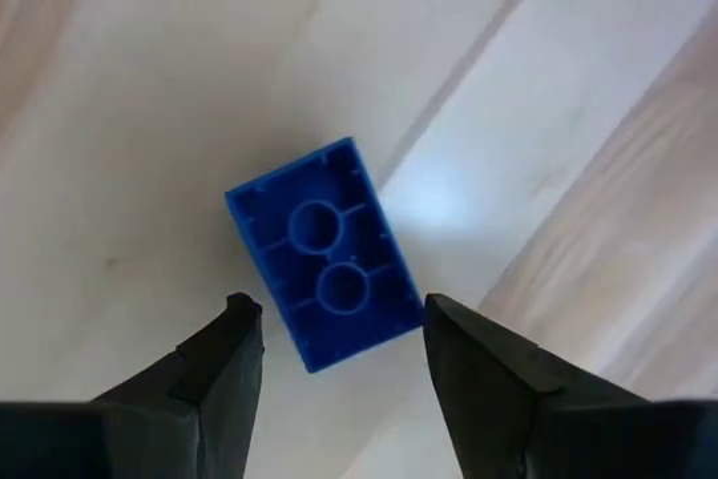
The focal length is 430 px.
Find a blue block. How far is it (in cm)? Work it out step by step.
Position in the image: (309, 217)
Opposite edges: (287, 165), (368, 348)
Apparent size = sqrt((368 - 287)^2 + (348 - 165)^2) = 200 px
Actual size ≈ 4.9 cm
Depth = focal length * actual size / apparent size = 430 * 4.9 / 200 = 10.5 cm
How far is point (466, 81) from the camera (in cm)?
12.2
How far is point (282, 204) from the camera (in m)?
0.103
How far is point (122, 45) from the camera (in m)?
0.119
